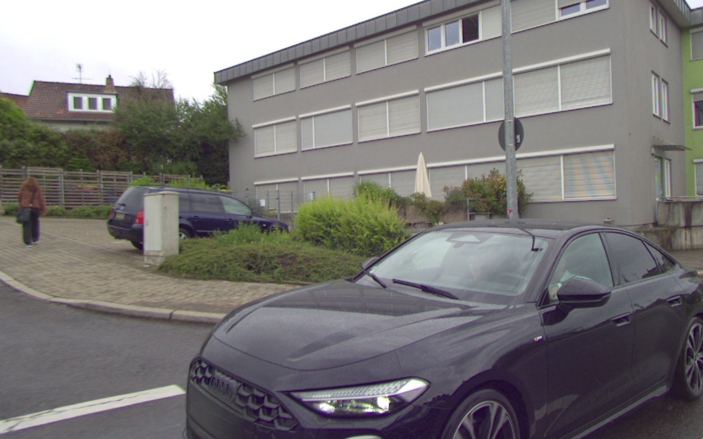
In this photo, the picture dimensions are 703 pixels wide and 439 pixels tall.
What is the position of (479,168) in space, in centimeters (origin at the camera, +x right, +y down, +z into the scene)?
(522, -199, 2211)

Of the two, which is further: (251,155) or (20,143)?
(251,155)

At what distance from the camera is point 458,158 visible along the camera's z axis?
22.5 m

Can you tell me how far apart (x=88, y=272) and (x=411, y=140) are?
16911 millimetres

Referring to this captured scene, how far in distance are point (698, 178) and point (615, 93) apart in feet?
34.0

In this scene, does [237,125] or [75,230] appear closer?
[75,230]

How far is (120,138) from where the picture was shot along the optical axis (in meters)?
30.6

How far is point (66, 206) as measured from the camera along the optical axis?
2516 centimetres

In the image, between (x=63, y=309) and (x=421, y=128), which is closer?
(x=63, y=309)

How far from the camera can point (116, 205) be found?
11.8 metres

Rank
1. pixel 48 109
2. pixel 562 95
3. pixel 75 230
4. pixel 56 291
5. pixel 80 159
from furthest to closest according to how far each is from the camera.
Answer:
1. pixel 48 109
2. pixel 80 159
3. pixel 562 95
4. pixel 75 230
5. pixel 56 291

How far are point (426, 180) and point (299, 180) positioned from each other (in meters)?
9.58

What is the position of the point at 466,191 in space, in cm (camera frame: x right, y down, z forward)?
(387, -92, 1830)

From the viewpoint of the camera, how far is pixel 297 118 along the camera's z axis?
29072mm

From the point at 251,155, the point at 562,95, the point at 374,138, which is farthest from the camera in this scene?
the point at 251,155

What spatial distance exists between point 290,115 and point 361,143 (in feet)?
17.7

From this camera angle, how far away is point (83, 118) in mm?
38345

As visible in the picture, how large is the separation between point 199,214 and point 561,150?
44.5 feet

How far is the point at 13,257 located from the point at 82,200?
1588cm

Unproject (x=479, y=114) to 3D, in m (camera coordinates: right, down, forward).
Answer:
(5.23, -4.13, 21.97)

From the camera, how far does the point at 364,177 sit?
1029 inches

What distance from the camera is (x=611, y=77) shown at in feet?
61.1

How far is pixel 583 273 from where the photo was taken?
3938mm
